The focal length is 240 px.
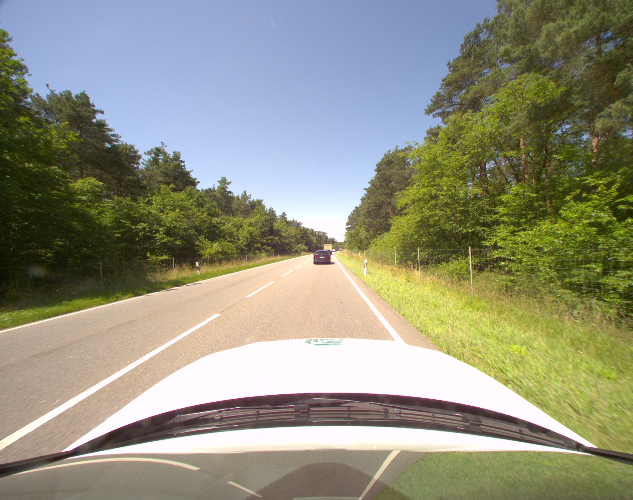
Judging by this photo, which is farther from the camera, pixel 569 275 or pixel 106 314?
pixel 569 275

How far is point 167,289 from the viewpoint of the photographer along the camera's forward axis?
390 inches

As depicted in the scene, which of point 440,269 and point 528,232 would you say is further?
point 440,269

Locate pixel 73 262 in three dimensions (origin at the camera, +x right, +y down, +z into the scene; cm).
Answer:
(-1477, 84, 1413)

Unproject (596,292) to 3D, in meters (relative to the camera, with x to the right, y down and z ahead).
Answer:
(7.01, 1.09, 6.03)

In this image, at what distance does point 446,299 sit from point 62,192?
56.7 feet

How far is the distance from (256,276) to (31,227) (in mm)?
11280

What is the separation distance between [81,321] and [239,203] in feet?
243

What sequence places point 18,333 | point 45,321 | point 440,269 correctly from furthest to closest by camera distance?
point 440,269, point 45,321, point 18,333

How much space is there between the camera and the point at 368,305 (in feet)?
20.8

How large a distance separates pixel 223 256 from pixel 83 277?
45.4ft

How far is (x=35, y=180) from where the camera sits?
9.52 metres

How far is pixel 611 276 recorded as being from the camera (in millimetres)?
6093

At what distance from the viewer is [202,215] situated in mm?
35564

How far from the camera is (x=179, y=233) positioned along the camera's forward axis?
2373 centimetres

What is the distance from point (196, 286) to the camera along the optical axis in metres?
10.6

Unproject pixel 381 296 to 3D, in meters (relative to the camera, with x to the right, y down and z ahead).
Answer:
(1.91, 1.49, 7.41)

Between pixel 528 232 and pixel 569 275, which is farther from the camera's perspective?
pixel 528 232

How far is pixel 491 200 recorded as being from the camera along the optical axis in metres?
15.9

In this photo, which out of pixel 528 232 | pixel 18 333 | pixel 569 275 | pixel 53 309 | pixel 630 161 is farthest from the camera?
pixel 528 232

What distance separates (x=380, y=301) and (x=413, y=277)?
14.6 ft

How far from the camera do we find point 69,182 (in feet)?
38.5

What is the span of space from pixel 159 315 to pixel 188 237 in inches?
974
